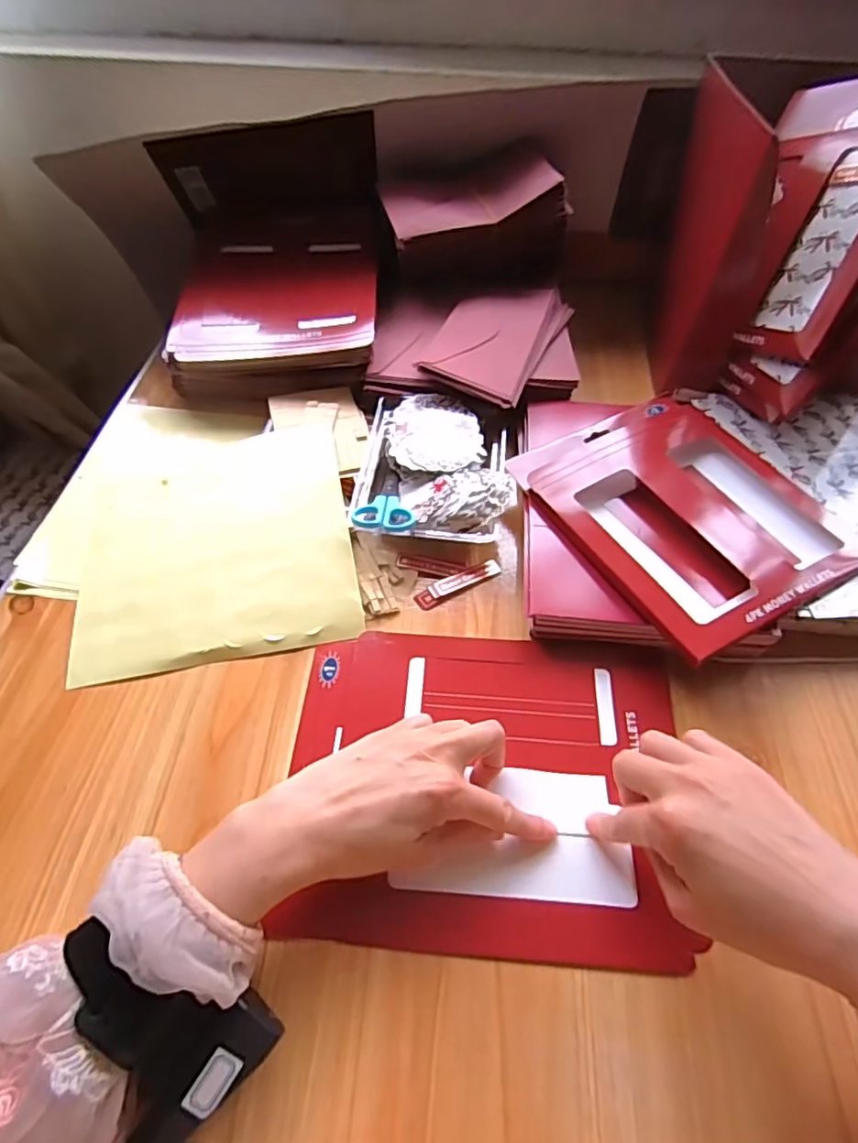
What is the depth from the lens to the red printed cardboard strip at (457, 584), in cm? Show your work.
Edge pixels: (415, 604), (497, 563)
Physical size across the line of sight ≈ 7.5 cm
Size in the image = √((497 - 415)² + (604 - 563)²) = 92 px
Focal length ≈ 600 px
Depth = focal length × physical size / size in the image = 600 × 7.5 / 92 = 48.9 cm
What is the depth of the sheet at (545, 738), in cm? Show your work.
Edge pixels: (269, 937), (702, 940)
Physical size across the line of sight ≈ 28.6 cm
Size in the image = √((702 - 269)² + (940 - 937)²) = 433 px
Depth = focal length × physical size / size in the image = 600 × 28.6 / 433 = 39.6 cm
